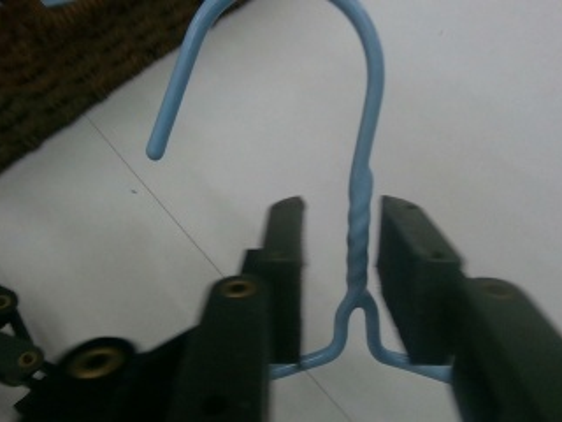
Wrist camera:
**Question:** depth from camera for the spot at (392, 153)
Use inches. A rough figure will do. Format: JSON
**Answer:** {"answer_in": 9}

**Question:** Range to the spot at (466, 67), in inches? A rough figure will do. Format: JSON
**Answer:** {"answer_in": 9}

**Question:** how far away is the spot at (71, 108) from the camera in this shot
Use inches. A rough figure will do. Format: JSON
**Answer:** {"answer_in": 10}

**Question:** Would you say the spot at (229, 180) lies more than 4 inches from where the camera is? Format: JSON
**Answer:** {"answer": true}

**Question:** Is the spot at (341, 199) nearer the camera than the spot at (417, 46) is? Format: JSON
**Answer:** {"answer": true}

**Question:** Depth estimate for the spot at (23, 173), please. Use inches. A rough figure will do. Format: JSON
**Answer:** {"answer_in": 10}

